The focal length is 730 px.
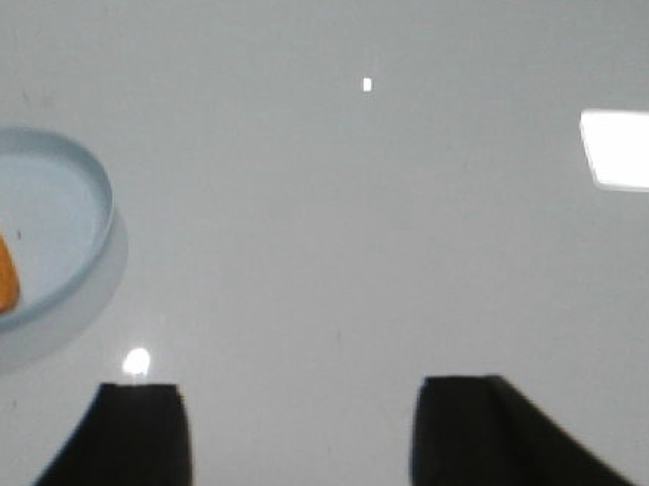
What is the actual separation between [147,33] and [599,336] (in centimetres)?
47.3

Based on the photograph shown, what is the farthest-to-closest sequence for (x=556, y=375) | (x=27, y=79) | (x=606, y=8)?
(x=606, y=8) → (x=27, y=79) → (x=556, y=375)

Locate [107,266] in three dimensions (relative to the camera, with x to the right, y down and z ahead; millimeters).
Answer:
(-149, 16, 494)

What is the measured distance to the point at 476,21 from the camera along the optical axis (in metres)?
0.711

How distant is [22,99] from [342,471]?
41.5cm

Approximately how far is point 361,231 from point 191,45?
0.894 ft

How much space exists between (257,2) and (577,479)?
68.9cm

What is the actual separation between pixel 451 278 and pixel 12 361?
0.944 ft

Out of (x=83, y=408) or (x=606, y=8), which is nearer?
(x=83, y=408)

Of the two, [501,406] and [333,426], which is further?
[333,426]

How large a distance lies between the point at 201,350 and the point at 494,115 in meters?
0.323

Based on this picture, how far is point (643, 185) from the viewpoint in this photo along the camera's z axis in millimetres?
567

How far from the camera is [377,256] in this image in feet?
1.667

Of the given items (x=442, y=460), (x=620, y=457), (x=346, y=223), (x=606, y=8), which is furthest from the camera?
(x=606, y=8)

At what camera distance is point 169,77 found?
2.086 ft

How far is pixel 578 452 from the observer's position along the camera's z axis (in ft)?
0.317

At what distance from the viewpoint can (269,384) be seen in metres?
0.440

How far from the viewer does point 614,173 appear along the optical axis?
574 millimetres

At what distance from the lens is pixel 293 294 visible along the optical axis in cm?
48.3

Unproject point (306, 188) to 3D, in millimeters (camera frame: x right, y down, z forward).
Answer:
(-13, -41, 549)

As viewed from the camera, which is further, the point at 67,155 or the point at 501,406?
the point at 67,155

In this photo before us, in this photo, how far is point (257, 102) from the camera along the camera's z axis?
2.023ft

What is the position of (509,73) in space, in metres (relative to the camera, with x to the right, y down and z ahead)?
(0.163, -0.151, 0.656)
